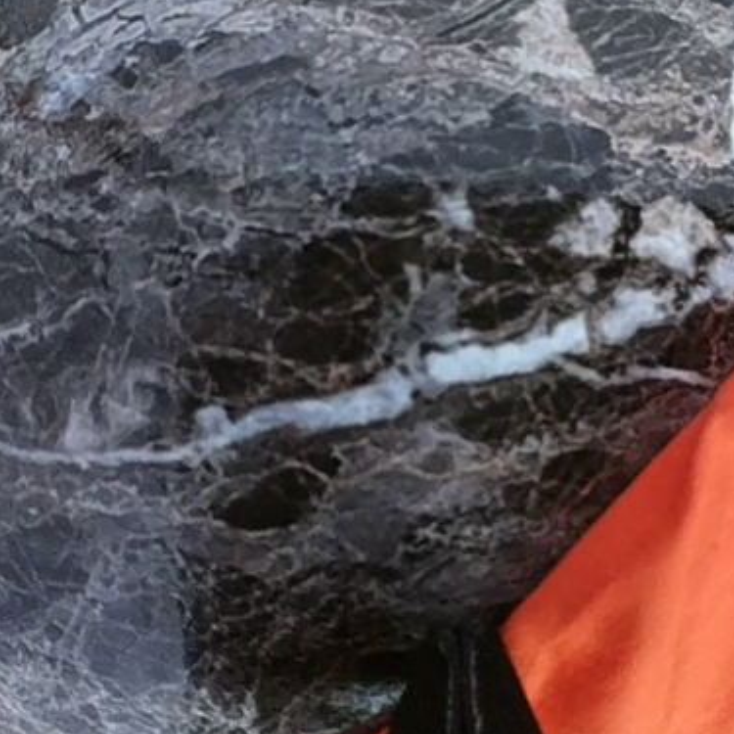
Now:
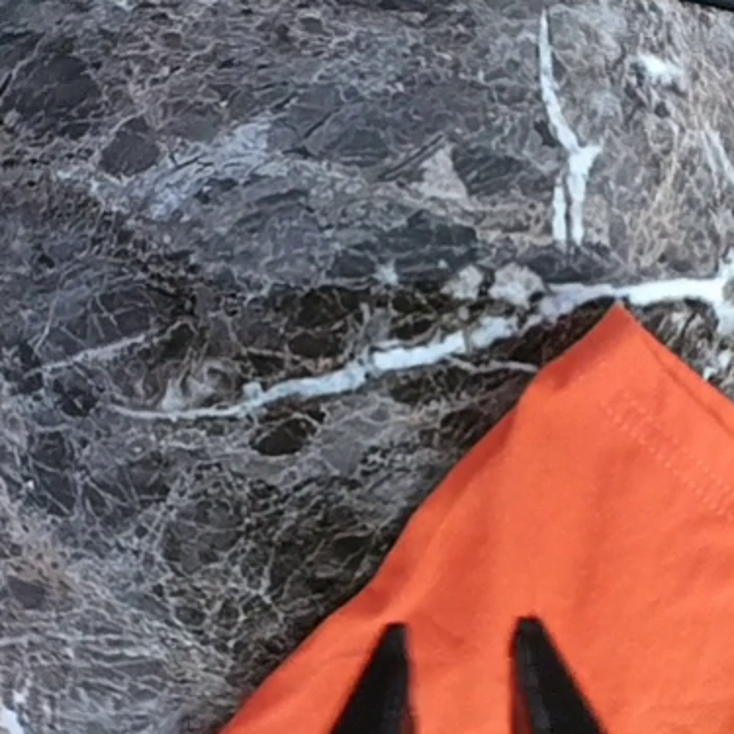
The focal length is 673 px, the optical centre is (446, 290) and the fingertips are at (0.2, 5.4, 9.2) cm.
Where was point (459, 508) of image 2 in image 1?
[586, 611]
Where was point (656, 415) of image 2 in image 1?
out of view
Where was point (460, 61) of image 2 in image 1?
out of view
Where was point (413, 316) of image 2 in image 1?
[500, 287]
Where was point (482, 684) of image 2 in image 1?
out of view
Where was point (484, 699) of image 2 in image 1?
out of view
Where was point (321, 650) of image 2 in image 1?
out of view
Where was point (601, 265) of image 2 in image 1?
out of view
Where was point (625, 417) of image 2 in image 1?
out of view
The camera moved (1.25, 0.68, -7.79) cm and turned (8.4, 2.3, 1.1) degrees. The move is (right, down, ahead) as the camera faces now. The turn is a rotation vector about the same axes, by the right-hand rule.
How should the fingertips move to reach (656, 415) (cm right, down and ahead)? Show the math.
In image 1: out of view, so can't triangulate
Depth by eye: about 17.3 cm
Right of the camera: about 5.6 cm
Down from the camera: about 3.4 cm
Offset = (right, down, depth) - fingertips = (5.6, 3.4, 17.3) - (0.2, 5.4, 9.2) = (5.4, -2.0, 8.1) cm
Between the fingers? no
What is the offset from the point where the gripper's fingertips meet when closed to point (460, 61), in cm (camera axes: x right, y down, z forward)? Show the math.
In image 1: out of view, so can't triangulate
Depth by eye: about 18.4 cm
Right of the camera: about 0.4 cm
Down from the camera: about -6.5 cm
Offset = (right, down, depth) - fingertips = (0.4, -6.5, 18.4) - (0.2, 5.4, 9.2) = (0.2, -11.9, 9.2) cm
Between the fingers? no
